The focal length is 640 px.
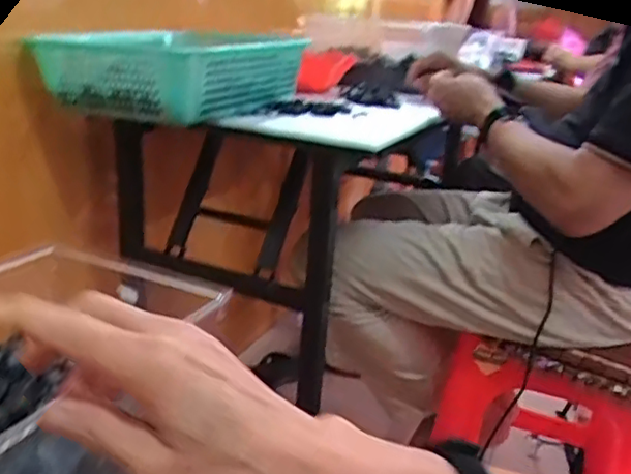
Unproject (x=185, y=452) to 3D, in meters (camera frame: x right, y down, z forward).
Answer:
(-0.048, 0.080, 0.238)

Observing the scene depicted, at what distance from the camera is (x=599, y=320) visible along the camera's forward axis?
0.881m

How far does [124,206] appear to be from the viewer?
106.3 cm

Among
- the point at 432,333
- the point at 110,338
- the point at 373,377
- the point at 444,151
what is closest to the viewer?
the point at 110,338

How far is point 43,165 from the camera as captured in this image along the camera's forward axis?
3.196 ft

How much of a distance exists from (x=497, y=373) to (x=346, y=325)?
24.7 cm

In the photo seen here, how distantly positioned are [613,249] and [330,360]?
996 millimetres

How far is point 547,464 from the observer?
4.876 ft

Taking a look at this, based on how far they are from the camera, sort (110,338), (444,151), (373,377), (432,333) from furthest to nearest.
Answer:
(444,151) > (373,377) > (432,333) > (110,338)

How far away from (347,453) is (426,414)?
91.6 cm

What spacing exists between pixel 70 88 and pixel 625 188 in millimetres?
714

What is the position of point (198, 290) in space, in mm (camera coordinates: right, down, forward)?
(-101, 46, 546)

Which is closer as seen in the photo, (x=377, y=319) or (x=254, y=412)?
(x=254, y=412)

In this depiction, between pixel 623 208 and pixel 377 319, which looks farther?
pixel 377 319

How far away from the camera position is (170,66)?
792 millimetres

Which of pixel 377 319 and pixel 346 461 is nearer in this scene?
pixel 346 461

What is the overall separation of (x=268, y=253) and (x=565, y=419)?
2.610ft

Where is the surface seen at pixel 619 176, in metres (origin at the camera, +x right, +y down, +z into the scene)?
(0.360, -0.072, 0.755)

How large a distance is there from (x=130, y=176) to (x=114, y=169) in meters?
0.074

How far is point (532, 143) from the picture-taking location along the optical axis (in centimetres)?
89.4

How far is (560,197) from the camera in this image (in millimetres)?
766

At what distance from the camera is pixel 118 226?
112.6 cm

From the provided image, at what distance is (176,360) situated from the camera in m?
0.244
